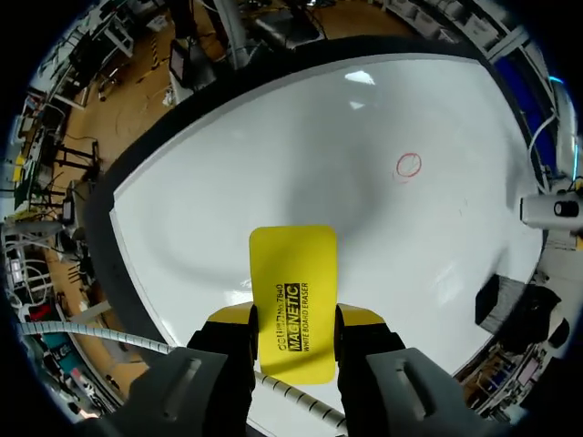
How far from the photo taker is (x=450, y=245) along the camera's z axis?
185mm

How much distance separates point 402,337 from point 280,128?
291 millimetres

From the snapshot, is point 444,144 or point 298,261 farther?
point 444,144

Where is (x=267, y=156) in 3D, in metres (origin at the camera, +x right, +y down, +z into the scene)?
(-0.029, -0.067, 0.184)

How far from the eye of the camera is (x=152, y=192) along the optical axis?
18.5cm

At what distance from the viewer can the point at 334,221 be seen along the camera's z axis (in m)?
0.185

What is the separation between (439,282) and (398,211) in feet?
0.378

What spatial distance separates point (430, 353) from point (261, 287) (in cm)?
29.8

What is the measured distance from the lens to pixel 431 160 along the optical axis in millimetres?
182

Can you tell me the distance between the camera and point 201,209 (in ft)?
0.608

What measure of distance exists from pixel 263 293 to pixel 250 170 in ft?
0.429

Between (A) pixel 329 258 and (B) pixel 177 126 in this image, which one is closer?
(A) pixel 329 258

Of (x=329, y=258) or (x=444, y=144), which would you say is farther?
(x=444, y=144)

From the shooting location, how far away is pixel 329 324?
0.089 metres

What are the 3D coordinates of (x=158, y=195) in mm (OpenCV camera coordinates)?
(-164, -33, 185)

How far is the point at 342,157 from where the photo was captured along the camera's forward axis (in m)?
0.183

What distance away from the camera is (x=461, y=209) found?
184 mm

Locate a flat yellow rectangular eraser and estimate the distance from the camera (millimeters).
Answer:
[291, 274], 92 millimeters
